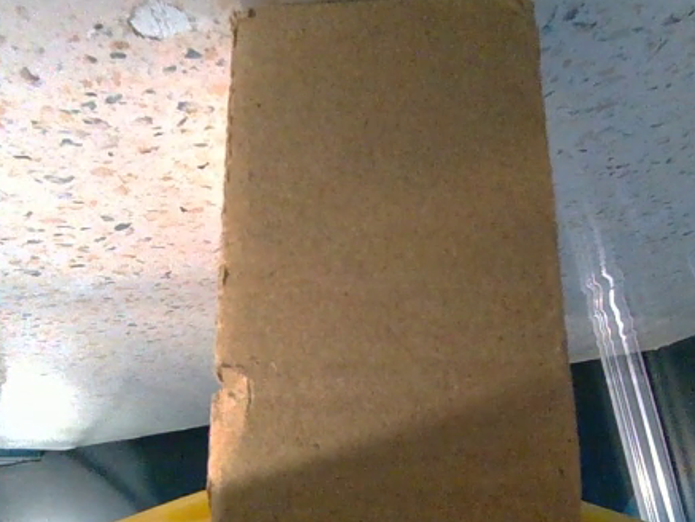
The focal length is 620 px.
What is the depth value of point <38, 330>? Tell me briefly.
The range from the camera to point <38, 330> is 8.9 inches.
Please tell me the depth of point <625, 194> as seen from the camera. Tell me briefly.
The estimated depth of point <625, 194> from the camera is 7.3 inches.
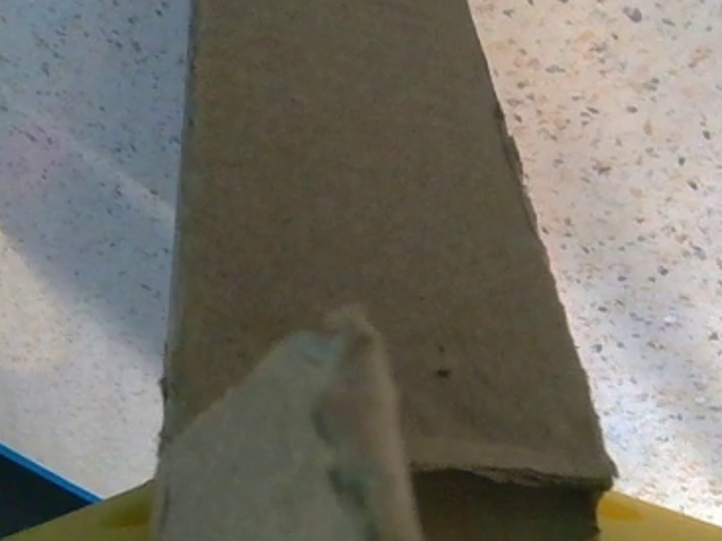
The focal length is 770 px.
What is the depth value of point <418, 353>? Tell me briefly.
The range from the camera to point <418, 353> is 2.9 inches.
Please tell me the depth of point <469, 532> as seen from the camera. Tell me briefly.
The estimated depth of point <469, 532> from the camera is 2.8 inches.
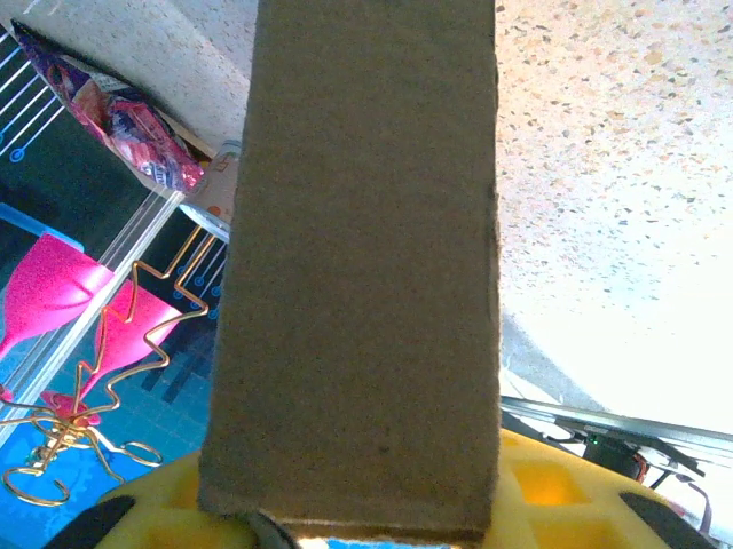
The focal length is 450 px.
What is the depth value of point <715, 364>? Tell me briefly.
The range from the camera to point <715, 364> is 10.2 inches.
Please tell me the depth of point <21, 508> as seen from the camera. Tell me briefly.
The estimated depth of point <21, 508> from the camera is 28.5 inches.
